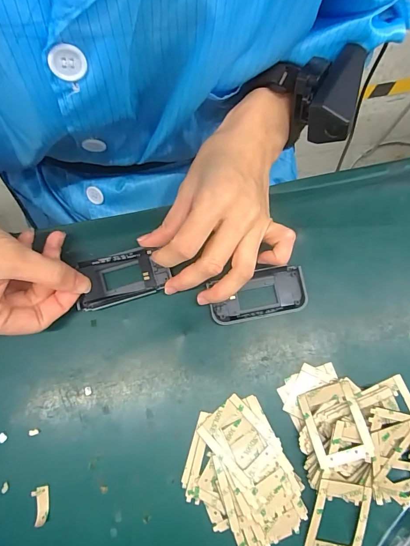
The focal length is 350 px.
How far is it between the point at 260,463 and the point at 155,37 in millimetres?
290

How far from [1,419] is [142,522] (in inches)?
5.16

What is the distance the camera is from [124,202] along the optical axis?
400 millimetres

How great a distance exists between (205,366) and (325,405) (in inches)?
3.71

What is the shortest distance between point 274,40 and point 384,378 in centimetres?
25.6

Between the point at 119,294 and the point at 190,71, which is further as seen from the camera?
the point at 119,294

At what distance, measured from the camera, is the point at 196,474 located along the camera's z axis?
25.0 cm

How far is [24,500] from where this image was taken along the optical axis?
0.836 ft

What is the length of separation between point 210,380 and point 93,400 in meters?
0.090

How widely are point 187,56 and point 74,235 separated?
15.6 cm

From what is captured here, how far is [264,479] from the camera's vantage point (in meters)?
0.240

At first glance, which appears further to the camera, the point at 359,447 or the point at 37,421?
the point at 37,421

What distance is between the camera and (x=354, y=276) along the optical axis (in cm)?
28.0

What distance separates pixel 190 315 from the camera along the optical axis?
28.0 centimetres

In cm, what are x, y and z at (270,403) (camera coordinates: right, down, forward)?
(5.0, 10.0, 25.9)

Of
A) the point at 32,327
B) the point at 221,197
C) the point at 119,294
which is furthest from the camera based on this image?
the point at 119,294

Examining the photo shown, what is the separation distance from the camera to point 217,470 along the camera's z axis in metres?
0.247

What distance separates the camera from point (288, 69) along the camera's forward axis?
27.5cm

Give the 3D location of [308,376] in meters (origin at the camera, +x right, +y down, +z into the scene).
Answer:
(0.081, 0.081, 0.261)

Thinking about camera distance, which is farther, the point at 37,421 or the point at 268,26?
the point at 37,421

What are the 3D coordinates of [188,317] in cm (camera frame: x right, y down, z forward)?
(-1.2, 3.7, 28.0)

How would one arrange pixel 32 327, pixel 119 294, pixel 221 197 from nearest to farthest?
1. pixel 221 197
2. pixel 32 327
3. pixel 119 294

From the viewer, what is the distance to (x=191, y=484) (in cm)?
24.8
